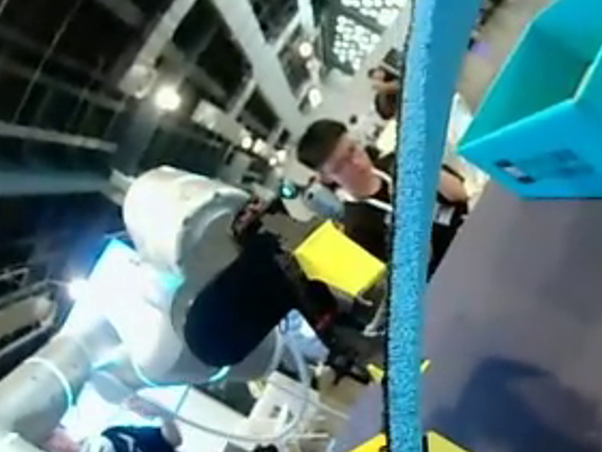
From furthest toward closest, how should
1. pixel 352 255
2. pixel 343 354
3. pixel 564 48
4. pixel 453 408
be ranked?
pixel 564 48 > pixel 453 408 > pixel 343 354 > pixel 352 255

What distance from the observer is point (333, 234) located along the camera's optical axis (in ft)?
0.76

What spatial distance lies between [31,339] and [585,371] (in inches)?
303.46

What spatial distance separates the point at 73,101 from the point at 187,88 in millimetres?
2173

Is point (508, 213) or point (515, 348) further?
point (508, 213)

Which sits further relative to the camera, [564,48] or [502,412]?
[564,48]

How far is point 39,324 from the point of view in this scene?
6.42m

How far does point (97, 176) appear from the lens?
267.28 inches

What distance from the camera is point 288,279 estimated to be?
0.31m

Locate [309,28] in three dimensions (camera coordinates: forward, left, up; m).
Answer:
(8.014, 0.000, 3.725)

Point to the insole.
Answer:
(420,172)

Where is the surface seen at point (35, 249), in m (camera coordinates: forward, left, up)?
(6.157, 4.200, -0.242)

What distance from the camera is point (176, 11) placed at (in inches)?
248.54

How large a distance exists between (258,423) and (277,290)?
15.053 feet

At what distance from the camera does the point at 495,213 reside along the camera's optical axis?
2.472ft

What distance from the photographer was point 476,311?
2.020 feet

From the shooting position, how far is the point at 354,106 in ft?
26.02

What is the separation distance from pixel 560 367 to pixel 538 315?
0.10m
